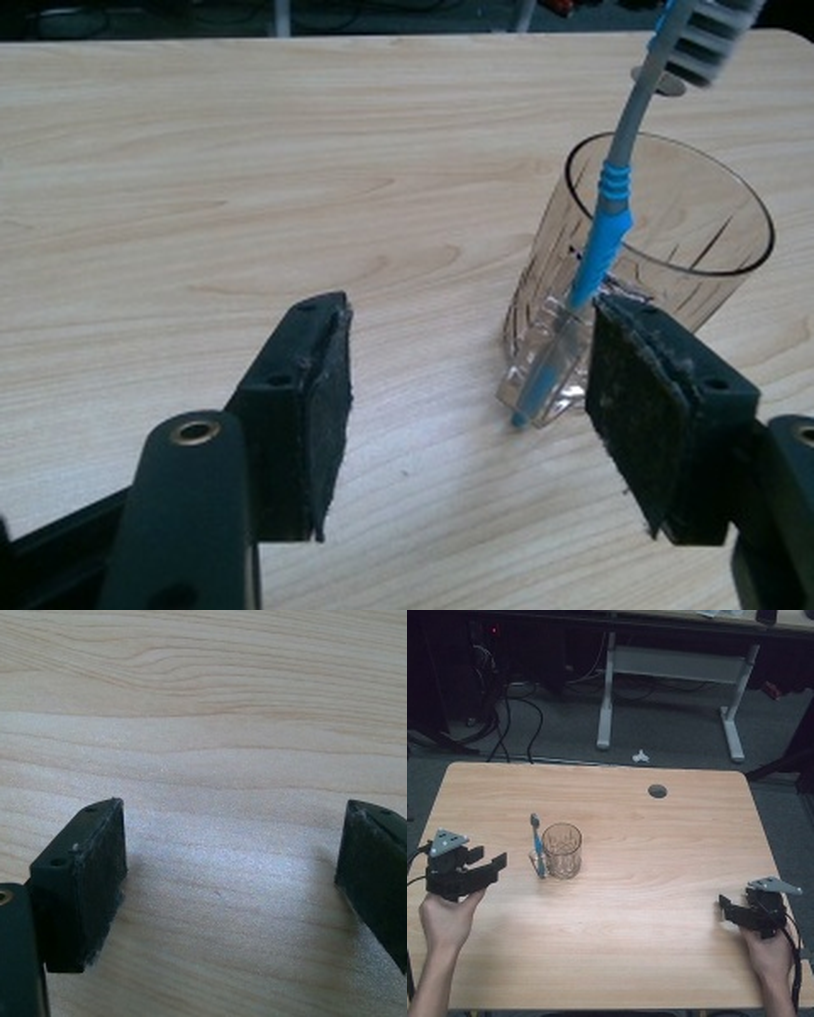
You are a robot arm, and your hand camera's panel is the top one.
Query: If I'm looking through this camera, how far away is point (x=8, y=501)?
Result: 19.7 centimeters.
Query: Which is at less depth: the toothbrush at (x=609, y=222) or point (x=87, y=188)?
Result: The toothbrush at (x=609, y=222).
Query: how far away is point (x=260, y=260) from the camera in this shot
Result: 28.2 centimeters.
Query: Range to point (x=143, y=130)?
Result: 33.1 centimeters.
